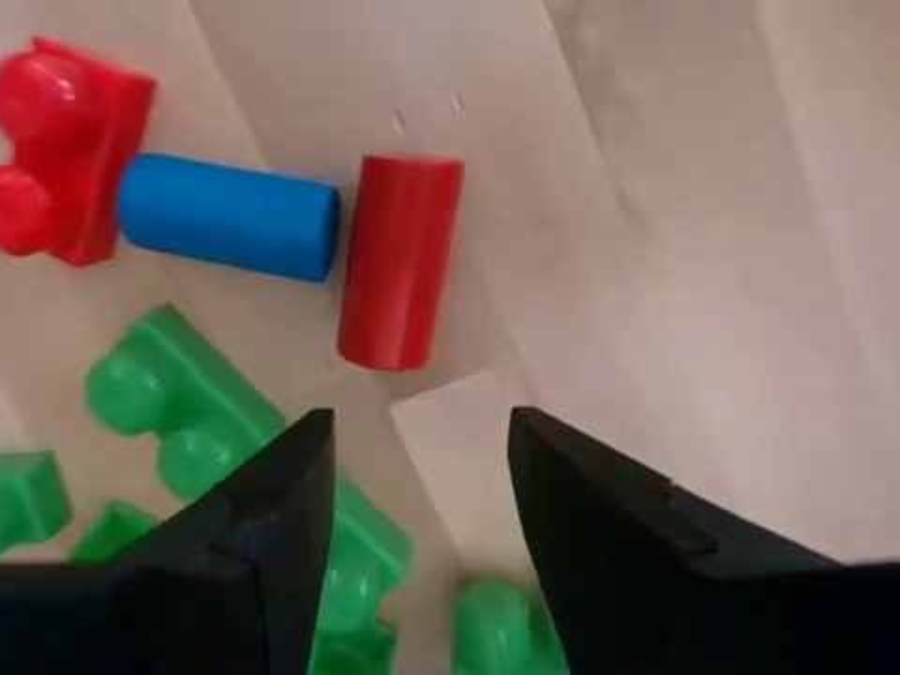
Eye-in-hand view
1. If things can only be pushed leftward in the camera's view, which of the blue cylinder at <227, 214> or the red studded block at <51, 152> should be pushed to widen the gap between them?
the red studded block
2. Ranked by vertical place in the image, with rank 1 nearest the top edge, which of the red cylinder at <400, 261> or the red studded block at <51, 152> has the higher-numbered rank?
the red cylinder
3. Which of the two gets the larger horizontal pixel coordinate, the blue cylinder at <227, 214> or the red studded block at <51, 152>?
the blue cylinder
